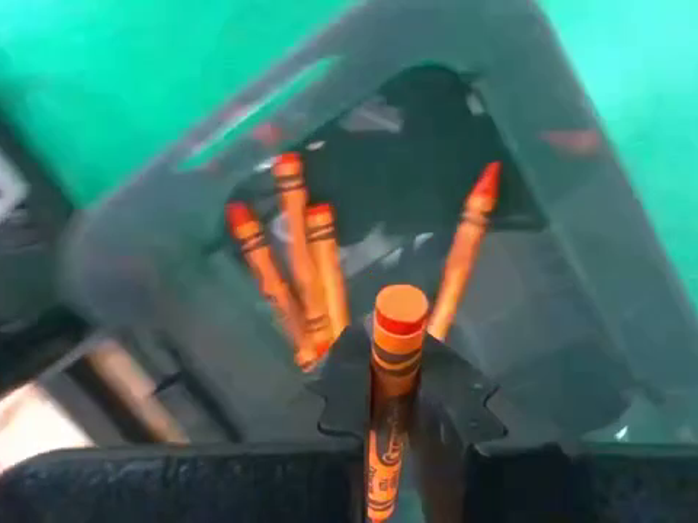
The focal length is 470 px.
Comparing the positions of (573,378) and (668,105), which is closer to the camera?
(668,105)

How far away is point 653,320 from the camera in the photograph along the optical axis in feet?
0.632

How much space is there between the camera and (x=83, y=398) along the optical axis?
218 millimetres

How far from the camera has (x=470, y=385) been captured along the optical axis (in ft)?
0.246

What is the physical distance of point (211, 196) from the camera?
0.193 metres

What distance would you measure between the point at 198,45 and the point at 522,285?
0.527 feet

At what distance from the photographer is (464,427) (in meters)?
0.062

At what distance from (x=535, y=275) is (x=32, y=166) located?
0.217m

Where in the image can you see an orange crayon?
[391, 381]

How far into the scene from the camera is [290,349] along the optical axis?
20.4 cm

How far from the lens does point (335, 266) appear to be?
0.187m

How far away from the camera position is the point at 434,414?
6.9 cm

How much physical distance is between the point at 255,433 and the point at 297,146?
129 mm

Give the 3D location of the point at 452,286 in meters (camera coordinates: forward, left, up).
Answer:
(0.183, -0.040, -0.010)

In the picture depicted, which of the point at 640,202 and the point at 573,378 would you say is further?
the point at 573,378

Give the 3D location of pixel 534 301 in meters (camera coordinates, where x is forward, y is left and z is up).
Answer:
(0.194, -0.076, -0.016)

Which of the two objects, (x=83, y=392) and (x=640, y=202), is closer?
(x=640, y=202)

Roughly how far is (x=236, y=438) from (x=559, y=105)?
194 mm
